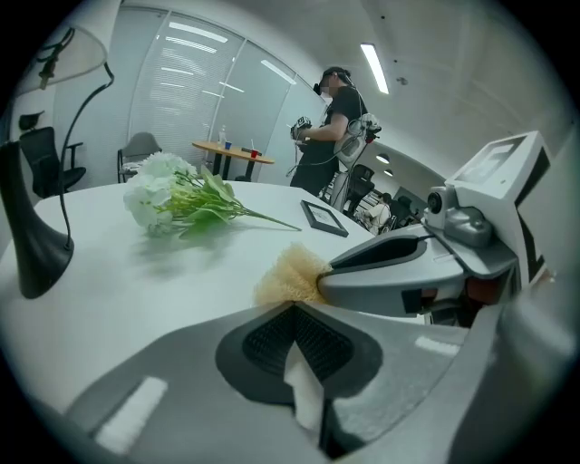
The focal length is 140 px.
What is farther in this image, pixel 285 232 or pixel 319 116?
pixel 319 116

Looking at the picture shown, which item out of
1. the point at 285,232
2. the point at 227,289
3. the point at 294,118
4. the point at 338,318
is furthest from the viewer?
the point at 294,118

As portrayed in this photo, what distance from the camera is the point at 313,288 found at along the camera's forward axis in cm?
10.6

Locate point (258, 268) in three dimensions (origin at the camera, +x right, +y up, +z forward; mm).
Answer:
(-40, -44, 164)

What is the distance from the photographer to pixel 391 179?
9.933 feet

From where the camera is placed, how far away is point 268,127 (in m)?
1.94

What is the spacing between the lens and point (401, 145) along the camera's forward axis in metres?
2.26

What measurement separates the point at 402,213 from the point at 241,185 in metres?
3.19

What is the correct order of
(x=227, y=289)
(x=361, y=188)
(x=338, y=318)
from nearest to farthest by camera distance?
1. (x=338, y=318)
2. (x=227, y=289)
3. (x=361, y=188)

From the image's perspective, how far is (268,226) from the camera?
0.25 meters

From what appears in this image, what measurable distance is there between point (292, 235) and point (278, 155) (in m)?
2.63

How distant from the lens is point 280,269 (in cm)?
10.4

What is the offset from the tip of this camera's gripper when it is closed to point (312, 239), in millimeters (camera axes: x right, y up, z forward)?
(34, 41, 162)

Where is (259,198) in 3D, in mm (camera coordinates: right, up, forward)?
(-82, 92, 344)

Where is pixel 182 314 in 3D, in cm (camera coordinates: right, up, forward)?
(-9.1, -6.8, 8.7)

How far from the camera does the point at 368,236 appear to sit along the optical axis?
437 millimetres

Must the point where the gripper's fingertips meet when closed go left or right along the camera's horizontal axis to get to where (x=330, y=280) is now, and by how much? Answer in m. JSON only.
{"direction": "right", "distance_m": 0.021}

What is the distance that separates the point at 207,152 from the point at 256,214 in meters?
2.06

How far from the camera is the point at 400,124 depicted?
2.07m

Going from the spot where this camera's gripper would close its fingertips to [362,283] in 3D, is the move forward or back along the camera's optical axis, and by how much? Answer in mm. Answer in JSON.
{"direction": "back", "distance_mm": 33}

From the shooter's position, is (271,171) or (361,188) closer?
(361,188)

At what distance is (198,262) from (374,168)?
4.24m

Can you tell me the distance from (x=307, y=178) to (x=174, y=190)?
92.0 centimetres

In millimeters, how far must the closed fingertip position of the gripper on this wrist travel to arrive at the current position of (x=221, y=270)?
91

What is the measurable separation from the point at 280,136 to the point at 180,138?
1.63 m

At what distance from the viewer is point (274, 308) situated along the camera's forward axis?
0.09 meters
